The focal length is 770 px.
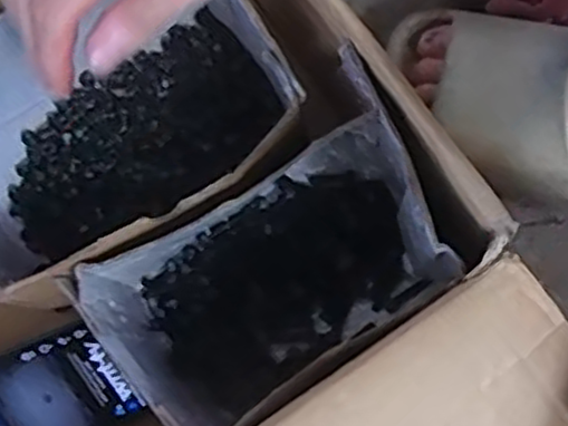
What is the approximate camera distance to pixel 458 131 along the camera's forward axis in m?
0.48

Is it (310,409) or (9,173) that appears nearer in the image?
(310,409)

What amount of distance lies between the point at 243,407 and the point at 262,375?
0.02 meters

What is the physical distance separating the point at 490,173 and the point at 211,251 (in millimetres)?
185

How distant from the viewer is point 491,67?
473 mm

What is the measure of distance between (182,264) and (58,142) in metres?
0.12

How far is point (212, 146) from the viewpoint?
50.9 cm

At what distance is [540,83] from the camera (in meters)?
0.46

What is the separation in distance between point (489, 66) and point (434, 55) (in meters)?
0.04

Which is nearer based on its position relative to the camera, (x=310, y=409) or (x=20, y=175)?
(x=310, y=409)

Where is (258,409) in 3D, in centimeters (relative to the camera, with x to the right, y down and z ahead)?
(-1.2, 9.9, 39.1)

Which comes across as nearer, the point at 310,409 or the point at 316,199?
the point at 310,409

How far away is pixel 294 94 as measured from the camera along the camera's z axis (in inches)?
17.26

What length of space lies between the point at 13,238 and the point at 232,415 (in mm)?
185

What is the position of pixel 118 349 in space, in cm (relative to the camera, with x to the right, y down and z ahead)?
(-8.7, 7.3, 42.6)

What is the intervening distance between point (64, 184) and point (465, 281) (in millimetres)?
277

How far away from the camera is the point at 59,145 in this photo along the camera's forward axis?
1.731 feet

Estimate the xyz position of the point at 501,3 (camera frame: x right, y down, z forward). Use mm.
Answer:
(150, -144, 516)

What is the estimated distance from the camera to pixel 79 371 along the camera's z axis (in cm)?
47.1

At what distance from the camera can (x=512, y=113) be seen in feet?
1.51

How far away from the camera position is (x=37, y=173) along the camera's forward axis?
51.8 centimetres
